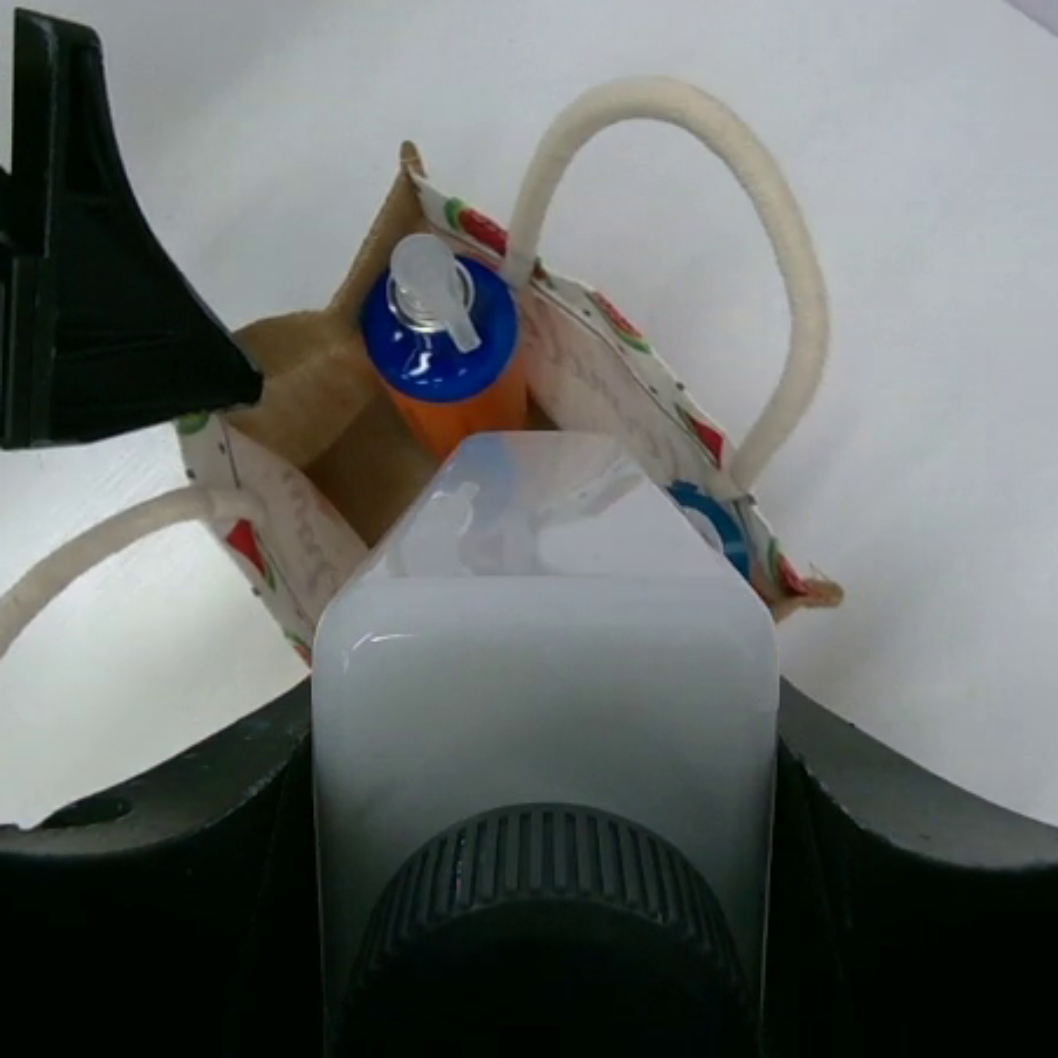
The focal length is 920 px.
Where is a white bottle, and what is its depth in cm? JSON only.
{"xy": [544, 665], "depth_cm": 8.5}
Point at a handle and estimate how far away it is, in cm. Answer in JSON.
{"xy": [658, 99], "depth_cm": 21.4}
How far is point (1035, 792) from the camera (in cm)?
42.4
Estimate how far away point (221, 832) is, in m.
0.067
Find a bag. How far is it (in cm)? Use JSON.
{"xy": [275, 495], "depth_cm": 34.4}
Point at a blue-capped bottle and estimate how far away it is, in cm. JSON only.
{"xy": [441, 331], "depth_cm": 29.8}
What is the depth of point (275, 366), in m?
0.323
